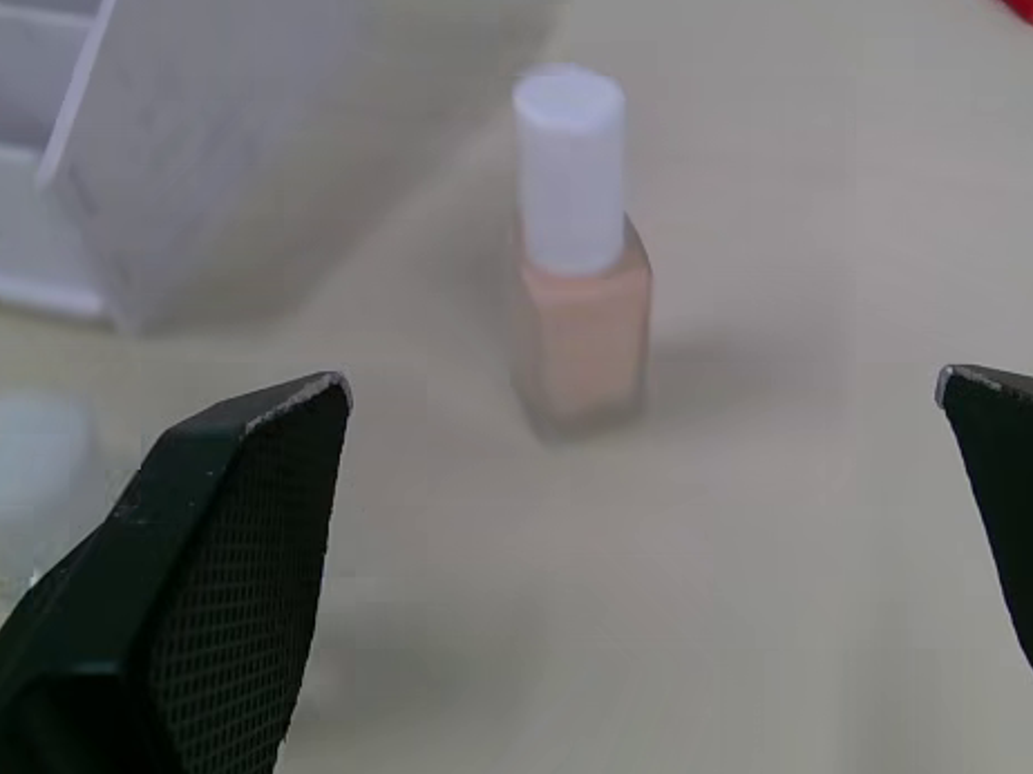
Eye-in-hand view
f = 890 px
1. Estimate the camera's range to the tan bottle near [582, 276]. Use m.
About 0.213 m
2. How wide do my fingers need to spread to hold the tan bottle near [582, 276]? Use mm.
About 31 mm
